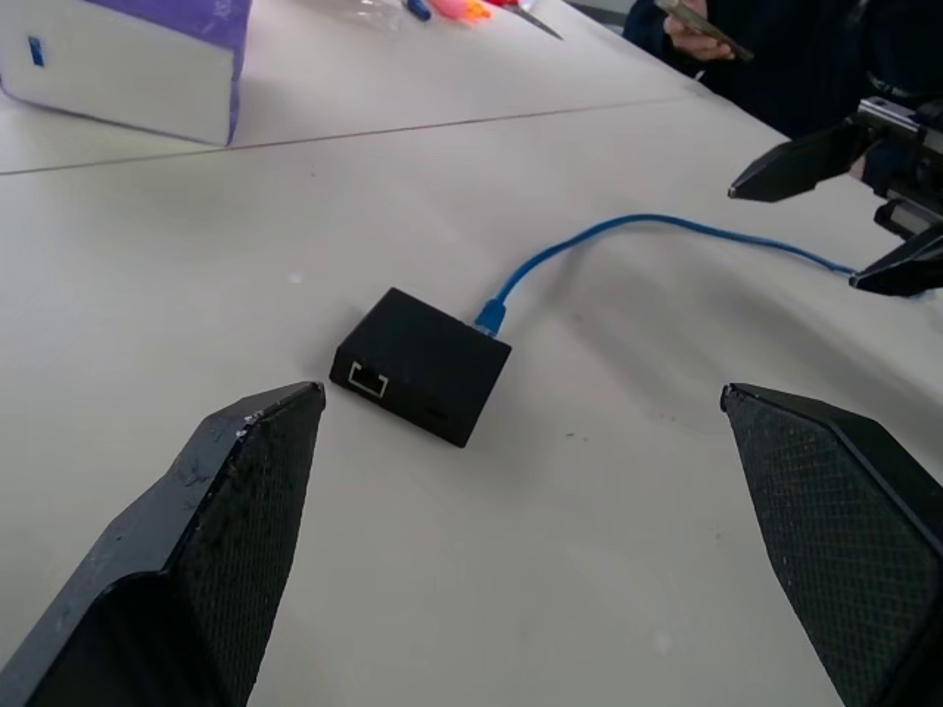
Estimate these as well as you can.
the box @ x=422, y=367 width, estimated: 0.05 m
